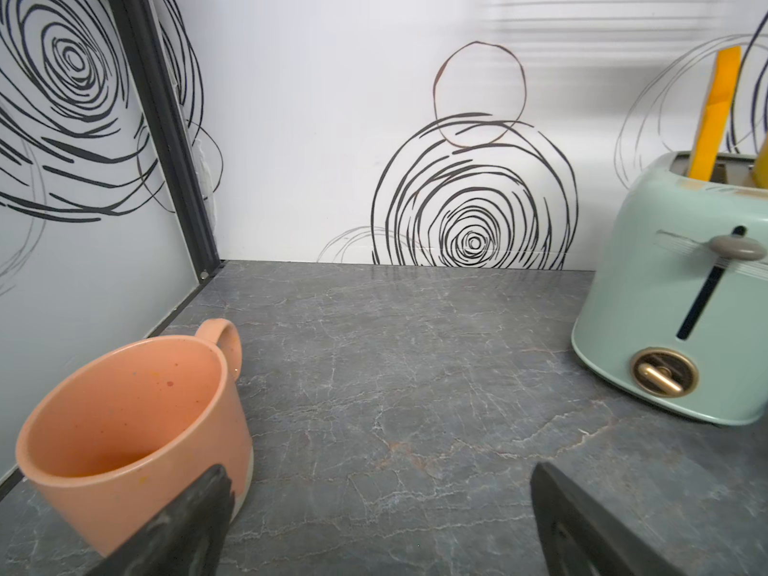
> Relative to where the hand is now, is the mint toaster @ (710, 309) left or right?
Right.
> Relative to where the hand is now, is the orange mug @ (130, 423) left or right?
Left.
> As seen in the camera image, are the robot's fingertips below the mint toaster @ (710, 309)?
Yes.
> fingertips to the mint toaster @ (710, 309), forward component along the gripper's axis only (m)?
0.121 m.
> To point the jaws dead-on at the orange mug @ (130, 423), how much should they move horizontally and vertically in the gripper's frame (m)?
0.153 m left / 0.069 m down.
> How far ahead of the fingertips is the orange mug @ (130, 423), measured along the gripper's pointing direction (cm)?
8.0 cm.
